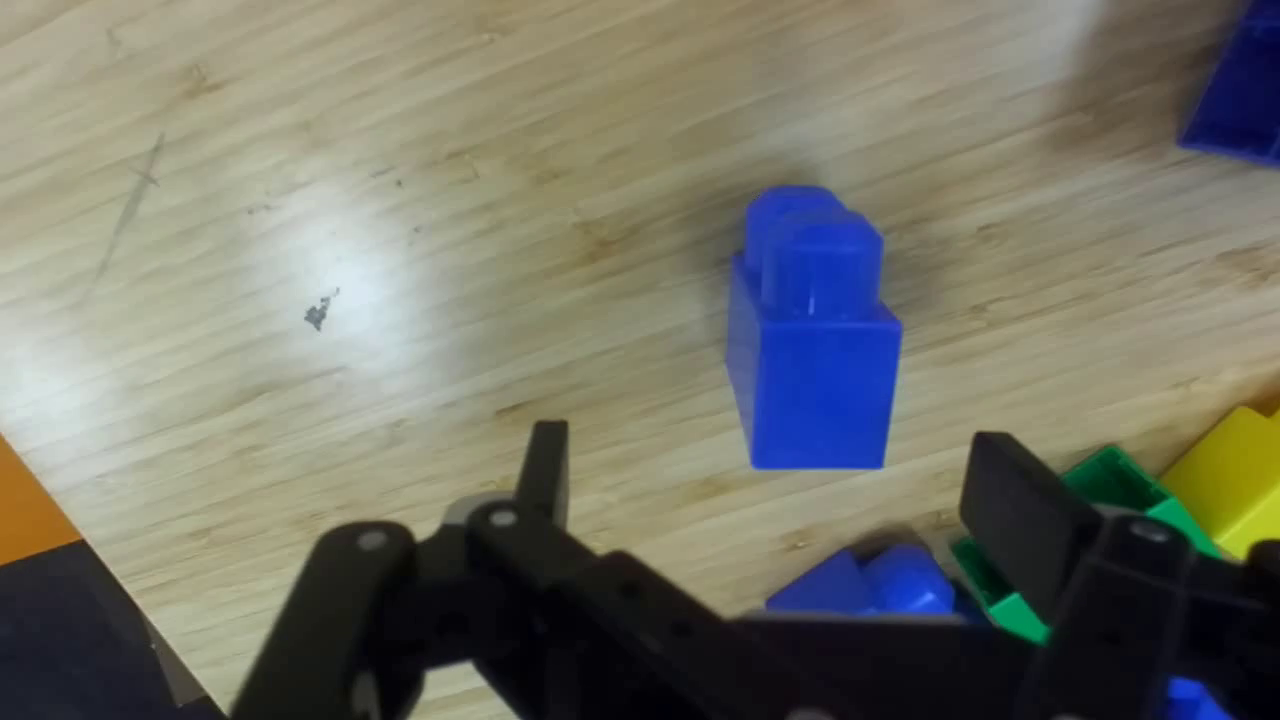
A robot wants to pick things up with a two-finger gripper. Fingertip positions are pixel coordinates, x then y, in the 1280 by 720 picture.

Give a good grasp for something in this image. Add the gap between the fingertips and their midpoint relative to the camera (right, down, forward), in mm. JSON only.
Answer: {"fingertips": [[699, 316], [903, 315]], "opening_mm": 54, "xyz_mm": [43, -13, 193]}

